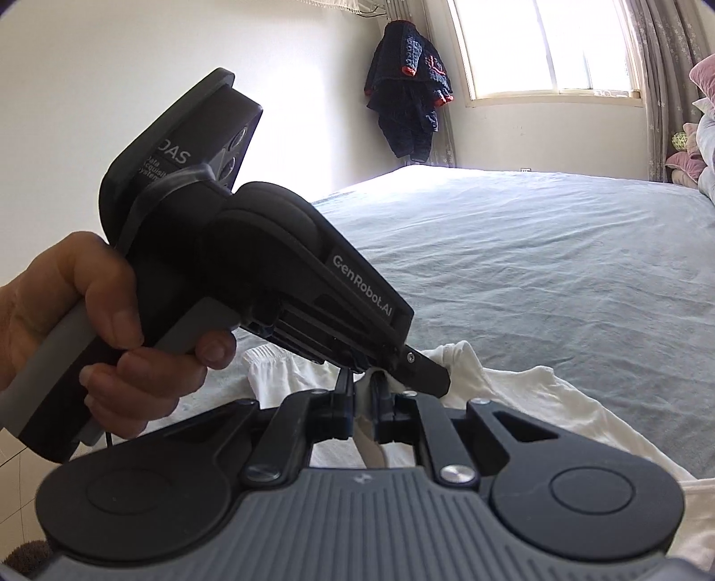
Along the camera's viewing axis, the surface at 337,91 is 81.4 inches out.
Along the camera's viewing axis, the surface at 519,341 is 12.3 inches out.
Along the camera's viewing axis, the surface at 130,107 is 43.5 inches out.
Along the camera's viewing axis, the surface at 359,172 is 92.3 inches out.
